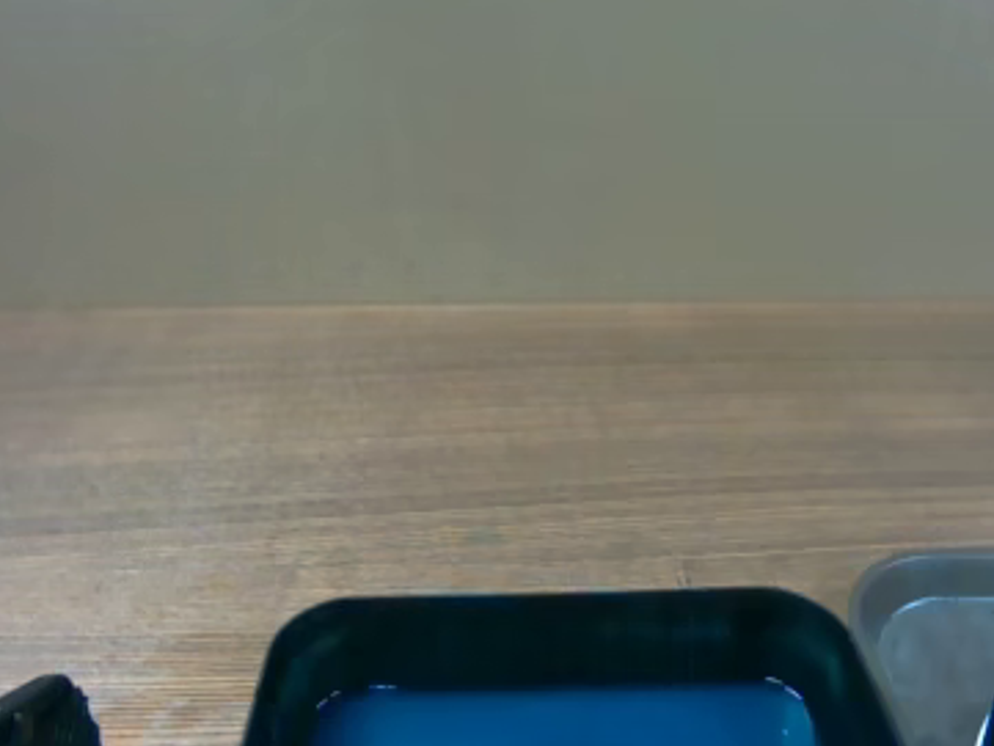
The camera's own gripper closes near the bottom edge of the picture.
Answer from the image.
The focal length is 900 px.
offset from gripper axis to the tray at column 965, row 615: right by 16.7 cm and down by 15.5 cm
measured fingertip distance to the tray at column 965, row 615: 30.8 cm
